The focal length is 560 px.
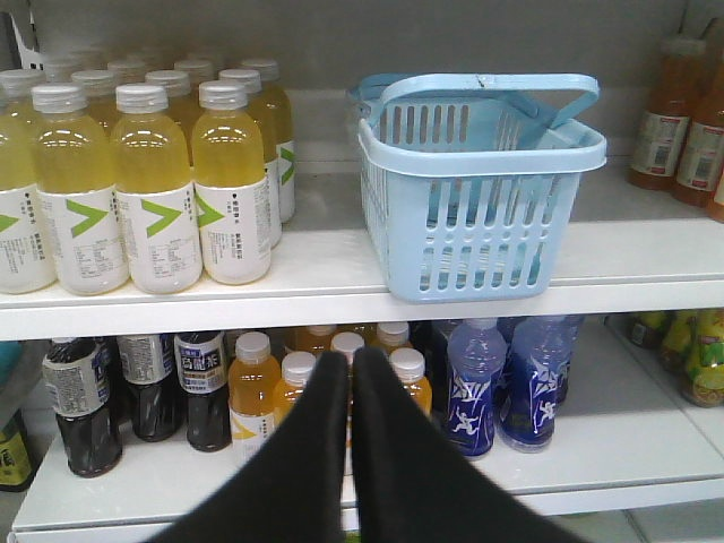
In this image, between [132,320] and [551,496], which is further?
[551,496]

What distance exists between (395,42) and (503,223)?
1.337 feet

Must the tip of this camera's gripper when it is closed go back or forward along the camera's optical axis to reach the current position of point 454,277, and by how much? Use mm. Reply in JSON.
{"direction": "forward", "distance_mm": 377}

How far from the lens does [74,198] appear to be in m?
0.468

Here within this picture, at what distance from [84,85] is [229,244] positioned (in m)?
0.189

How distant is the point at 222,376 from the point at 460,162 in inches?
16.69

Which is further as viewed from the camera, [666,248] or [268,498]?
[666,248]

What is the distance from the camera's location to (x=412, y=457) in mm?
76

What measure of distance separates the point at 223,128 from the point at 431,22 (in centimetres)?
41.9

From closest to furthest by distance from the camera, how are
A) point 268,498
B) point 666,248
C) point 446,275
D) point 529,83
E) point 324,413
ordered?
point 268,498
point 324,413
point 529,83
point 446,275
point 666,248

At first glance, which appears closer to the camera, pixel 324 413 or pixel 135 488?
pixel 324 413

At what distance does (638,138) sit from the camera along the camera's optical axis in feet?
2.599

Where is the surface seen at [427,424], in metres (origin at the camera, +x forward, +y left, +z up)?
(0.086, -0.012, -0.027)

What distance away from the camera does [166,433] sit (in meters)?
0.748

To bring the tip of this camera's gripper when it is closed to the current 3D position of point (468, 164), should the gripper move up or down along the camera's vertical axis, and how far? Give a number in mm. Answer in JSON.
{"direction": "up", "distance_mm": 95}

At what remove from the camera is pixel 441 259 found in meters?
0.492

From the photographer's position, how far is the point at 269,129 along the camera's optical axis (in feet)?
1.828

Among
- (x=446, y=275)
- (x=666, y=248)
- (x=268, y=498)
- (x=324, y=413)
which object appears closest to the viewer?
(x=268, y=498)

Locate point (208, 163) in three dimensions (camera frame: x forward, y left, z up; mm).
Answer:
(485, 120, 76)

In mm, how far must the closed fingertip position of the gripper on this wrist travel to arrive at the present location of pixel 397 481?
51

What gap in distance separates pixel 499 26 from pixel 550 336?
42.9 cm

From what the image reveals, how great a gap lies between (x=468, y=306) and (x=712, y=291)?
0.261 metres

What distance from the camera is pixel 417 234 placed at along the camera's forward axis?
47.0 cm

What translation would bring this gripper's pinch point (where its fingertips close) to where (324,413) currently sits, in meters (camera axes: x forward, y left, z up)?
(-0.032, 0.004, 0.004)

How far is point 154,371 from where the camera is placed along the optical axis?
0.701m

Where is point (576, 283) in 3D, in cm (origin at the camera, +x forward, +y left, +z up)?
(55.9, -22.8, -3.2)

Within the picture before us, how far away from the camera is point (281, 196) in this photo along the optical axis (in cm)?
64.0
